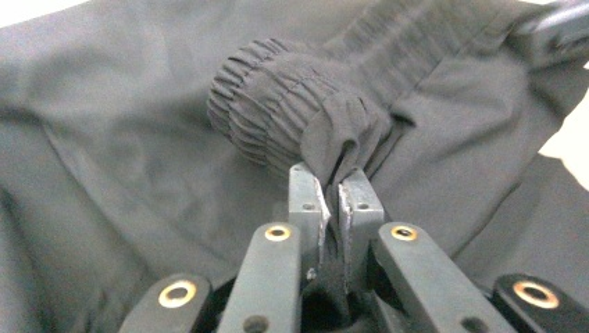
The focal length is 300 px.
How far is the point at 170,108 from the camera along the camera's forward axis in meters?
0.162

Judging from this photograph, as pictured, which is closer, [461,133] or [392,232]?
[392,232]

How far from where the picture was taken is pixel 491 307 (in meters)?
0.048

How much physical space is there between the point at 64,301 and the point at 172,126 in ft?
0.300

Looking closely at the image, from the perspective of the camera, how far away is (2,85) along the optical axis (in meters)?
0.156

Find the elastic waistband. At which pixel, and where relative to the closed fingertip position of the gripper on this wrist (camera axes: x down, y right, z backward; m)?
(278, 118), offset (-0.025, -0.016, 0.002)

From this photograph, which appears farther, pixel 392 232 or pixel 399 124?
pixel 399 124

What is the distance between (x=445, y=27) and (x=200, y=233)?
6.60 inches

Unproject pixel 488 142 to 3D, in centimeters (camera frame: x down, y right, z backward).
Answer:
(-1.3, 10.2, -15.7)

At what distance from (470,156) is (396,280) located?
4.50 inches

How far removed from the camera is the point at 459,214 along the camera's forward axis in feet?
0.452

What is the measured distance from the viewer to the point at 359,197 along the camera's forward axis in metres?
0.082

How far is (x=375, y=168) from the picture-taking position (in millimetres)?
127

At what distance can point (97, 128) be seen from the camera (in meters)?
0.150

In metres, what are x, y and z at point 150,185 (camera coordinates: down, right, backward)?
(0.009, -0.070, -0.147)

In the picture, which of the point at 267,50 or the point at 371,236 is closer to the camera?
the point at 371,236

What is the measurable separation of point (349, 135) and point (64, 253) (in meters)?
0.132

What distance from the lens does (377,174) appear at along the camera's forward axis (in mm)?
123
